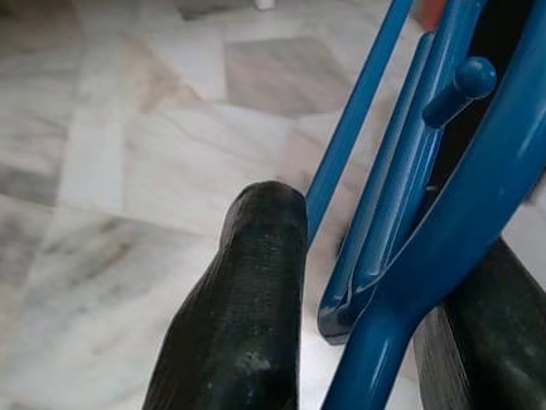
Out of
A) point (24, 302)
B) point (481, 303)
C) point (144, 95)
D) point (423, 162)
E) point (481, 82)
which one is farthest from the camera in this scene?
point (144, 95)

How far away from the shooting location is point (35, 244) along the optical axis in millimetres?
873

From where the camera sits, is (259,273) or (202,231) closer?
(259,273)

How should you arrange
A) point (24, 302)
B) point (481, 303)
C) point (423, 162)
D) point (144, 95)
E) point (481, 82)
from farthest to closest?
point (144, 95), point (24, 302), point (423, 162), point (481, 82), point (481, 303)

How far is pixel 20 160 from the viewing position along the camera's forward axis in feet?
3.143

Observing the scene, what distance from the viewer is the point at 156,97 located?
3.404ft

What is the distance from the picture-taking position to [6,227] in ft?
2.917

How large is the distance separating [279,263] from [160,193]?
2.854 feet

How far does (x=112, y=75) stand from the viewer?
1072 mm

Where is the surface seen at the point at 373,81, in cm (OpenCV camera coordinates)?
(3.4, -4.2, 16.9)

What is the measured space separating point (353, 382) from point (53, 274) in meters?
0.860

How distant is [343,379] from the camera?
68 millimetres

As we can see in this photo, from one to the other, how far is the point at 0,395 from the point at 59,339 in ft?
0.319

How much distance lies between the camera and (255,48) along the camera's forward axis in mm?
1118

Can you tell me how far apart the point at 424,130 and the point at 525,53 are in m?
0.049

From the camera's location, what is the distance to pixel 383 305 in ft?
0.225

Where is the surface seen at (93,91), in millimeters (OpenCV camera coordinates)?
(-361, -231, 1048)

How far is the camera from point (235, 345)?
0.193ft

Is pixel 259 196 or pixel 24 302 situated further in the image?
pixel 24 302

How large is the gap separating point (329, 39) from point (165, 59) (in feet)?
1.203

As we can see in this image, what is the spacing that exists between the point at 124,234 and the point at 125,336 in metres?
0.174

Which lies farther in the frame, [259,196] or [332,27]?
[332,27]

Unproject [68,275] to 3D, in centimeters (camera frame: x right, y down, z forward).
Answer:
(-32.2, 11.1, 84.3)
